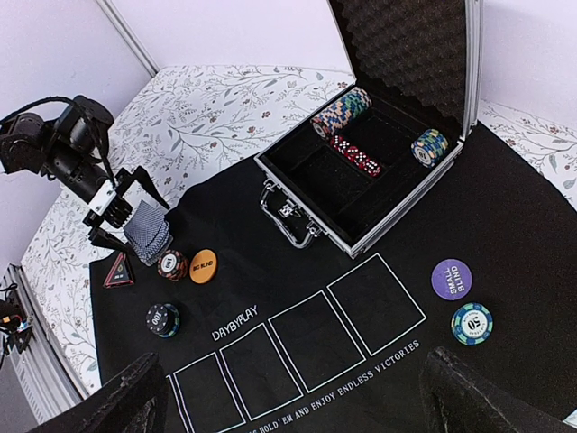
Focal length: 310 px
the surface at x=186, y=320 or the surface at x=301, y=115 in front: the surface at x=186, y=320
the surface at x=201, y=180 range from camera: 19.5 in
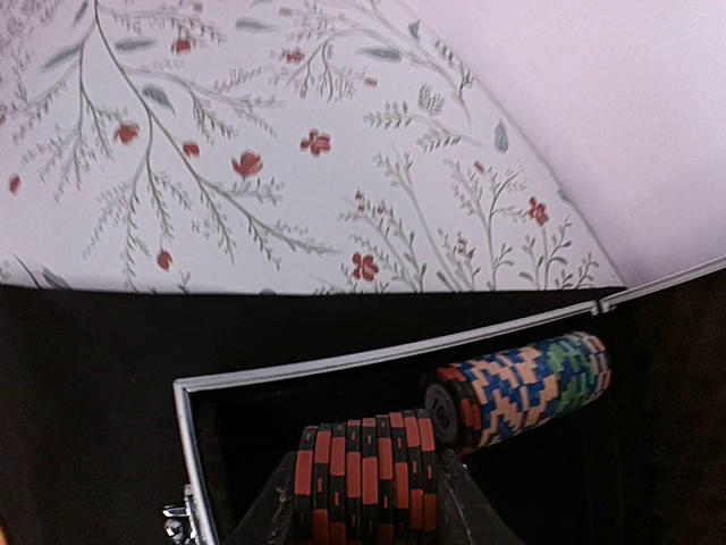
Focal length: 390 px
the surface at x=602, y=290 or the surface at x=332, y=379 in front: the surface at x=332, y=379
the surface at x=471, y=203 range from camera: 8.6 in
